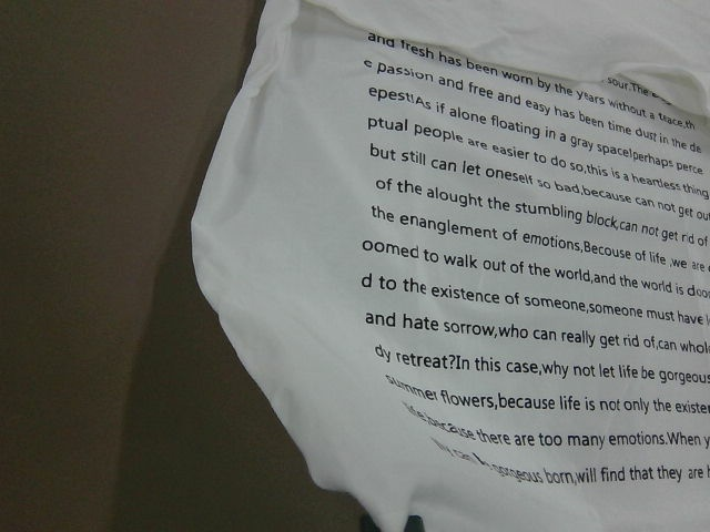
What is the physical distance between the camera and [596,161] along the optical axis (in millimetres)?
409

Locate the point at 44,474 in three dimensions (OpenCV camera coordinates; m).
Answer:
(-0.142, 0.095, 0.235)

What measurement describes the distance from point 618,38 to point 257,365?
1.384 ft

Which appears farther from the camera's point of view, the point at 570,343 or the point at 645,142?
the point at 645,142

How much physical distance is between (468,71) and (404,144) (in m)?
0.09

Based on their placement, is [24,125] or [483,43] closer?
[24,125]

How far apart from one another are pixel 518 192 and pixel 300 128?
0.16 meters

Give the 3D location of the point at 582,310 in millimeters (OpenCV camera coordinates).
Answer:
(160, 30, 363)

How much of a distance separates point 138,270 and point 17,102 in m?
0.11

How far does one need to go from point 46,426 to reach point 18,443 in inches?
0.51

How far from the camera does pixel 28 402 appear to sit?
0.24 m

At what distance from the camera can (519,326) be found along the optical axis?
0.34m

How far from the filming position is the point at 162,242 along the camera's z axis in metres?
0.28

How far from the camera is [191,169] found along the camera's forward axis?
0.968ft

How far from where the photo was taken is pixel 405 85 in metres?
0.36

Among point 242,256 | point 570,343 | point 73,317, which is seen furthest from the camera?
point 570,343

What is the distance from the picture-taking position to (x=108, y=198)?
0.28m

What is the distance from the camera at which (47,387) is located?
9.62 inches

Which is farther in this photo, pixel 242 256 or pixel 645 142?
pixel 645 142

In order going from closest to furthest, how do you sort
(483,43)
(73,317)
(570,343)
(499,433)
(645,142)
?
(73,317), (499,433), (570,343), (483,43), (645,142)

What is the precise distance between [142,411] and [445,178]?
233 mm

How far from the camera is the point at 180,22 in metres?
0.32

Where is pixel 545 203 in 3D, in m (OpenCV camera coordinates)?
(0.139, -0.048, 0.377)
